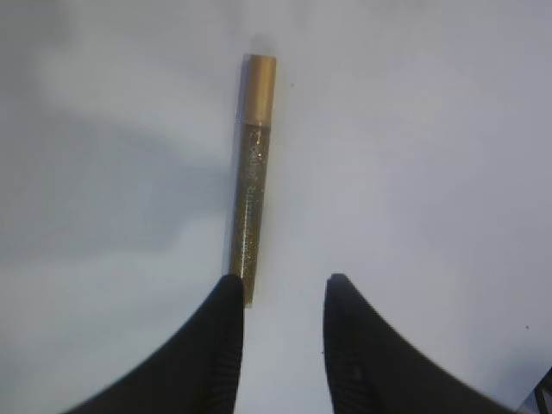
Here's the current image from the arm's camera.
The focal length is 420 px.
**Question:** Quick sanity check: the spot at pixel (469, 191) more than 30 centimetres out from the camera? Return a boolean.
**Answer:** false

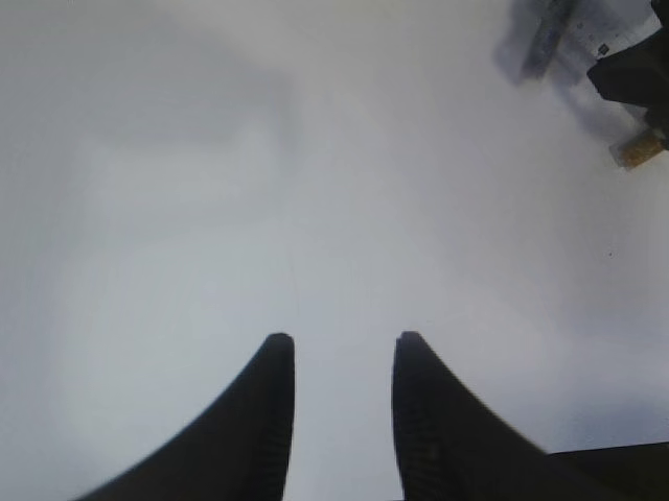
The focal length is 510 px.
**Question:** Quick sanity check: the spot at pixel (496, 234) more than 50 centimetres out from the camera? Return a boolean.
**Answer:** false

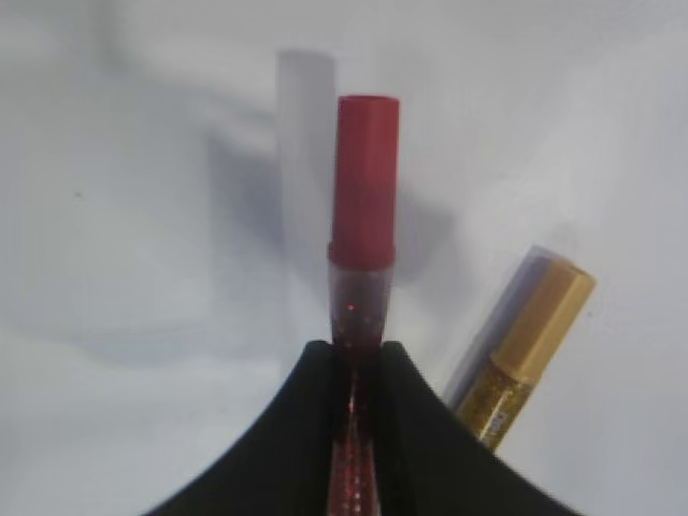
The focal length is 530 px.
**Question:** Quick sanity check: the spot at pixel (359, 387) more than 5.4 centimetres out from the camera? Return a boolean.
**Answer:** true

